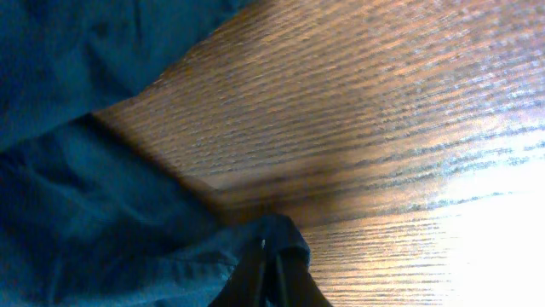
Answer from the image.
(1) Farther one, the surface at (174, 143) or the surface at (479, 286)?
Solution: the surface at (174, 143)
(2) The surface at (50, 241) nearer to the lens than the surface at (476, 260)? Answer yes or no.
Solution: no
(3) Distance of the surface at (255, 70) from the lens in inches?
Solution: about 4.1 inches
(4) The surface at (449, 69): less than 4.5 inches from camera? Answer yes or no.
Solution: yes
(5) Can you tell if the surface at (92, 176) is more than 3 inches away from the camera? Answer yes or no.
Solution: yes
